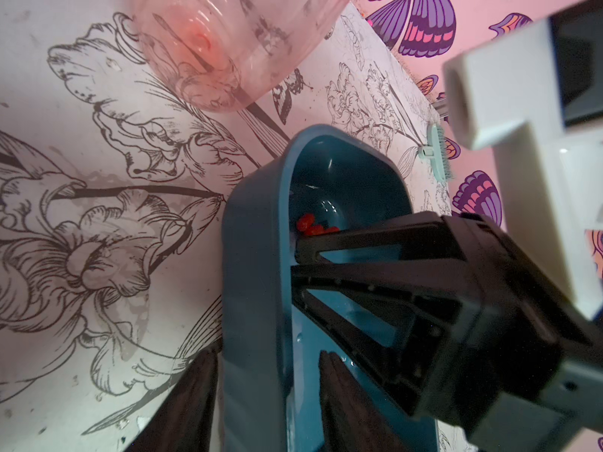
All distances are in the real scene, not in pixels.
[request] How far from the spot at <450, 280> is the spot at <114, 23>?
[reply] 7.4 in
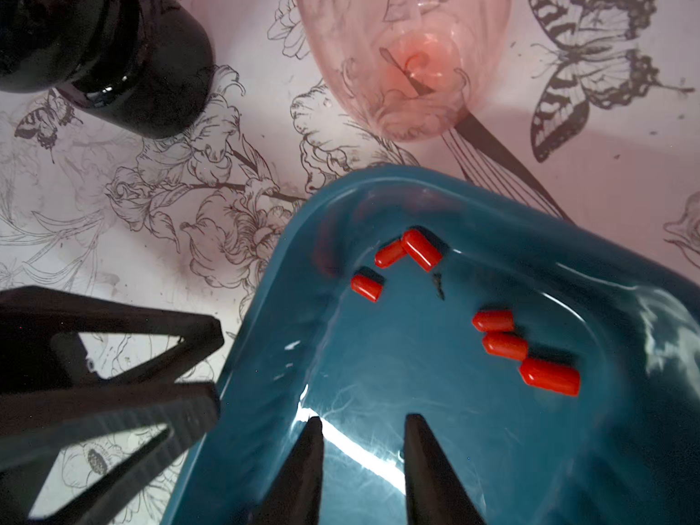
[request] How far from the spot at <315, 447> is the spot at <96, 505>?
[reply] 2.9 in
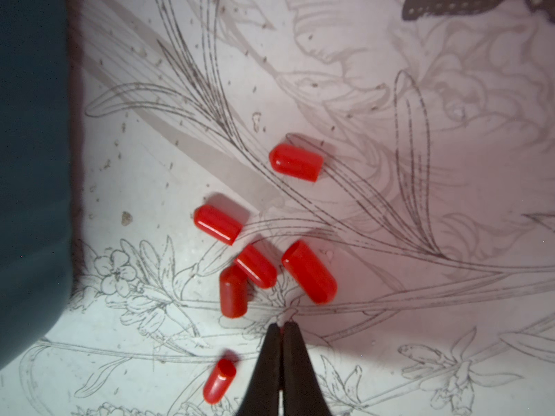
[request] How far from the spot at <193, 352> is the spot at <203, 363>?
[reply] 0.3 in
